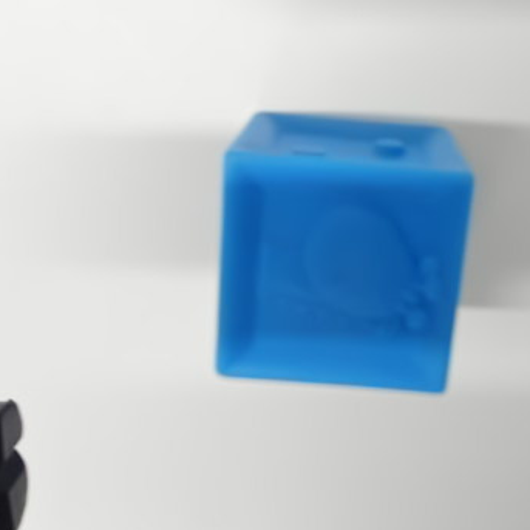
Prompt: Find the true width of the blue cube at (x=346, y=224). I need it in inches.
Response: Maybe 2.0 in.

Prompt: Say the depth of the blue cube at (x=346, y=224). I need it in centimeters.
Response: I'd estimate 16.7 cm.

